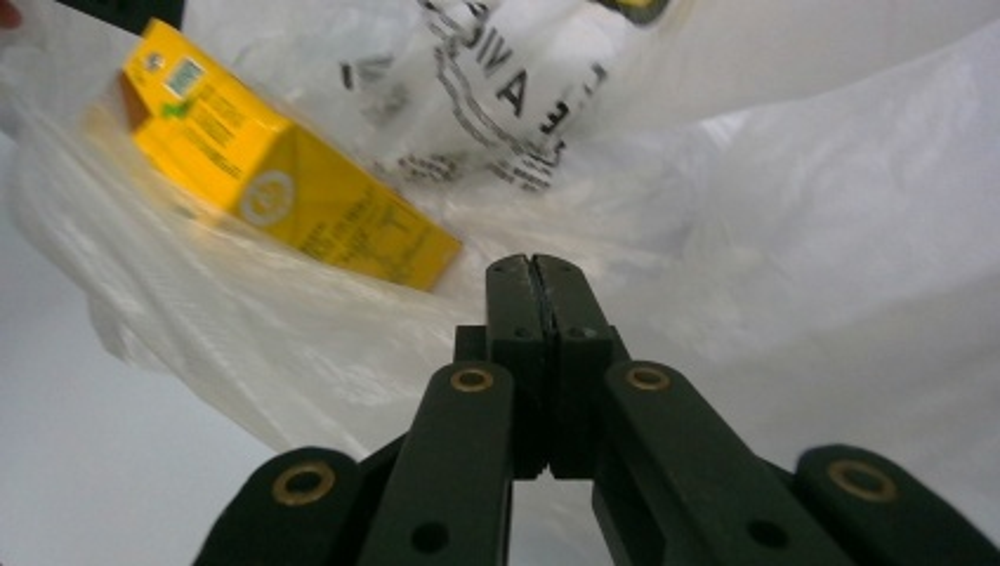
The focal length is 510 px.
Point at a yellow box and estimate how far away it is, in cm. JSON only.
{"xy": [234, 152], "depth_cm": 11.7}
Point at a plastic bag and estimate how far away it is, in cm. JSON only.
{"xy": [777, 229], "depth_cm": 17.5}
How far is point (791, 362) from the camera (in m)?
0.164
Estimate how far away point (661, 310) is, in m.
0.182
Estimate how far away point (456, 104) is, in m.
0.208
